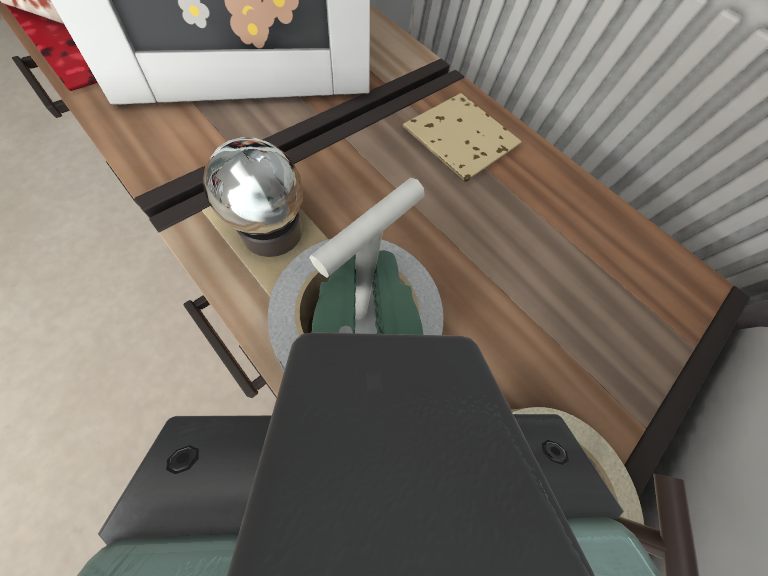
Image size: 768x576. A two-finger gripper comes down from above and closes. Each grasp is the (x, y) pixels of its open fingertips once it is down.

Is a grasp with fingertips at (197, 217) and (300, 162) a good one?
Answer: Yes

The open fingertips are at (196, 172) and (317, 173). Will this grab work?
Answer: Yes

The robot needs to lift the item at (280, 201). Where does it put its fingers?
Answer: [[193, 210], [315, 179]]

